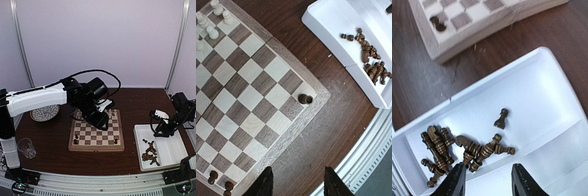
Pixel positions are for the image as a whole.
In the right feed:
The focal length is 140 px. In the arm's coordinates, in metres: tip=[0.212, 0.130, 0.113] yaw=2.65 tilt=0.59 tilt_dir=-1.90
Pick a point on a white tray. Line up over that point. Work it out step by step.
White tray: pixel (537, 94)
Spot straight below the gripper: (495, 148)
Offset right in the picture ≈ 0.061 m
Offset up in the picture ≈ 0.071 m
Picture right, in the arm's axes = (cos(yaw), sin(yaw)) = (cos(2.65), sin(2.65)) = (-0.882, 0.472)
Picture up, in the arm's axes = (-sin(yaw), cos(yaw)) = (-0.472, -0.882)
Move = offset right × picture right + offset up × picture up = 0.061 × (-0.882, 0.472) + 0.071 × (-0.472, -0.882) = (-0.087, -0.034) m
Target = tip + move = (0.212, 0.130) + (-0.087, -0.034) = (0.125, 0.096) m
Distance to move = √((-0.087)² + (-0.034)²) = 0.093 m
Already lined up (within 0.02 m)? 0.093 ≥ 0.02, so no
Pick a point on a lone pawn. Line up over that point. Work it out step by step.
Lone pawn: pixel (501, 118)
Spot straight below the gripper: (495, 148)
Offset right in the picture ≈ 0.008 m
Offset up in the picture ≈ 0.040 m
Picture right, in the arm's axes = (cos(yaw), sin(yaw)) = (cos(2.65), sin(2.65)) = (-0.882, 0.472)
Picture up, in the arm's axes = (-sin(yaw), cos(yaw)) = (-0.472, -0.882)
Move = offset right × picture right + offset up × picture up = 0.008 × (-0.882, 0.472) + 0.040 × (-0.472, -0.882) = (-0.026, -0.032) m
Target = tip + move = (0.212, 0.130) + (-0.026, -0.032) = (0.186, 0.098) m
Distance to move = √((-0.026)² + (-0.032)²) = 0.041 m
Already lined up (within 0.02 m)? 0.041 ≥ 0.02, so no
